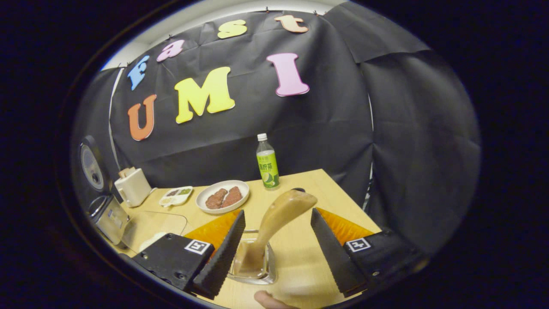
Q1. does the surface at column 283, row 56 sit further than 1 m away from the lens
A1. No.

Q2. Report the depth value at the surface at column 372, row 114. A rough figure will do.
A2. 0.59 m.

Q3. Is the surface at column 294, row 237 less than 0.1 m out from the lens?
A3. No.

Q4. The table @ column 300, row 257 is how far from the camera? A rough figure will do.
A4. 0.18 m.

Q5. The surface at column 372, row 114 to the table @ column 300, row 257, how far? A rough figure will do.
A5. 0.80 m.

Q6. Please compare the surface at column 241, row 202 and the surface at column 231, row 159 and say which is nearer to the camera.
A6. The surface at column 241, row 202.

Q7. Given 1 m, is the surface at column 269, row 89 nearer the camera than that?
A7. Yes.

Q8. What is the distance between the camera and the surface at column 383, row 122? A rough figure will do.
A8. 0.53 m.

